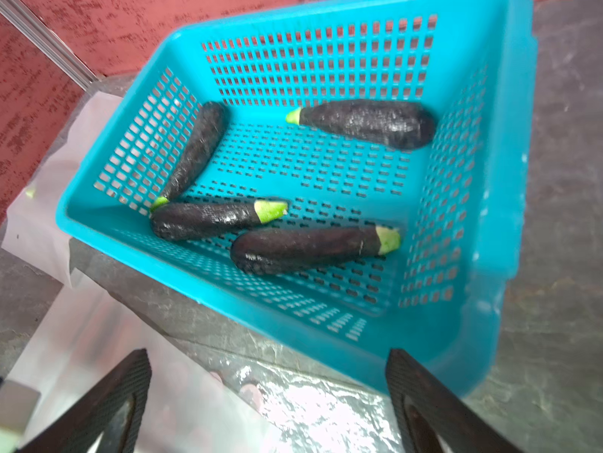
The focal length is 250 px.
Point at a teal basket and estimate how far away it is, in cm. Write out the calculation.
Location: (446, 54)
Opposite edges: (81, 165), (524, 201)
Apparent size = √((524 − 81)² + (201 − 165)²) = 444 px
True size ≈ 35.3 cm
Depth = focal length × true size / apparent size = 250 × 35.3 / 444 = 19.9 cm
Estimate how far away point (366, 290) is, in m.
0.22
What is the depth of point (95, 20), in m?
0.50
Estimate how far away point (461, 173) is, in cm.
15.8
